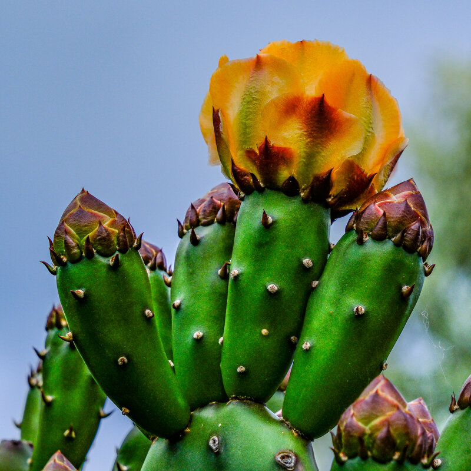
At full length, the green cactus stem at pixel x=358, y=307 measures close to 3 inches.
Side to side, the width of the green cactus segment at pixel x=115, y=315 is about 1 inch.
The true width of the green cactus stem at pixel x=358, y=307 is 1 inch.
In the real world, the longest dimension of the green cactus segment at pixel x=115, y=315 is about 3 inches.
